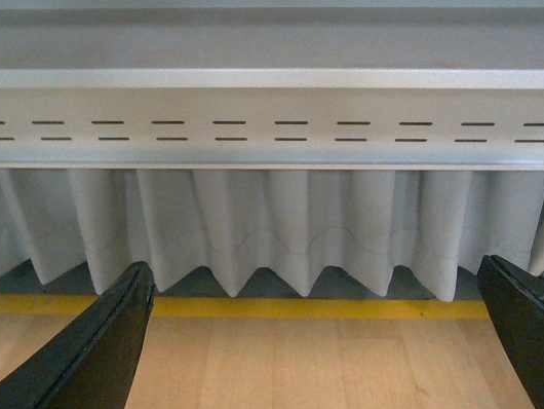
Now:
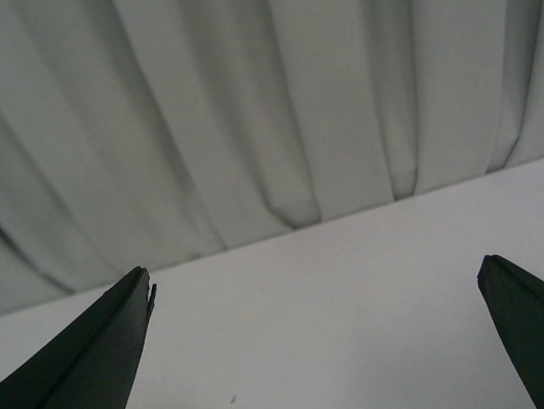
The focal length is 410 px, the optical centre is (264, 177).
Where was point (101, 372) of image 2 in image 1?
on the gripper
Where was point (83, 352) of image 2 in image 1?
on the gripper
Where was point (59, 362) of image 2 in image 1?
on the gripper
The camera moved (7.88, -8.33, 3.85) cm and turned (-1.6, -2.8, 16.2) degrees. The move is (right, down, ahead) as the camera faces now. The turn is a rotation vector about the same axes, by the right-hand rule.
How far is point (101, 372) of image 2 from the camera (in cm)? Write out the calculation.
In image 1: it moves with the camera, so can't triangulate
Estimated depth ≈ 7.9 cm
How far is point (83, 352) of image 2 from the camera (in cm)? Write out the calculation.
In image 1: it moves with the camera, so can't triangulate
Estimated depth ≈ 7.3 cm
